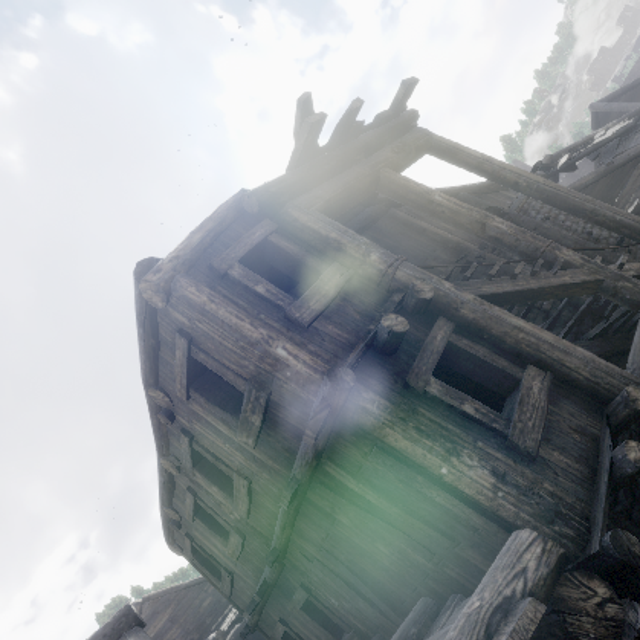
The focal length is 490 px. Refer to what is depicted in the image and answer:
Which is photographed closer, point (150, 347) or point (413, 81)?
point (150, 347)

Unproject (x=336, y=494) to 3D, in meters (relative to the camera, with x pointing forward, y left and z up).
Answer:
(5.93, -0.20, -2.13)

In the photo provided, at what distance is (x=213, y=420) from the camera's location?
707cm

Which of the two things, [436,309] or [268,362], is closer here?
[268,362]

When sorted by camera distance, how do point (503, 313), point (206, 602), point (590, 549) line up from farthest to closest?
point (206, 602) → point (503, 313) → point (590, 549)

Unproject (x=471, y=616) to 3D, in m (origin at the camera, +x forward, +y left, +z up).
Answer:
(3.37, -1.06, -2.09)

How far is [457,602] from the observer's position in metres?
4.82

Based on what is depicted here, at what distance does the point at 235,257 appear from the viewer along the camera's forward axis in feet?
21.0

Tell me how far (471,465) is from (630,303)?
452cm

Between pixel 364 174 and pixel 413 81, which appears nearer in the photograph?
pixel 364 174

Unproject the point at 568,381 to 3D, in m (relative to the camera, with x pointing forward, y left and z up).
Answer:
(5.86, -3.04, -0.75)

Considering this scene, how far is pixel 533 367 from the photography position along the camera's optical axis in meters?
5.87

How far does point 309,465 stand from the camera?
5914 mm

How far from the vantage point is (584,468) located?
4.93 m

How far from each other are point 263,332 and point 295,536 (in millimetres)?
3753

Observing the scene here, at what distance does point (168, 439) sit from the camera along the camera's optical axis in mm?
8573

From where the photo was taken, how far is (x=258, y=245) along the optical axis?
671cm

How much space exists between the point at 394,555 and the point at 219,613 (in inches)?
663

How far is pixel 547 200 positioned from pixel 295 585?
8.64 m

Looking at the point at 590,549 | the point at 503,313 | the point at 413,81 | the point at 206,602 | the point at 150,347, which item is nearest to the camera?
the point at 590,549

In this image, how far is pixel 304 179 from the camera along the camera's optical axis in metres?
7.56

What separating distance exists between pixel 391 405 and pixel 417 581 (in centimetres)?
267

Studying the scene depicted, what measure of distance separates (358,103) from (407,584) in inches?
279
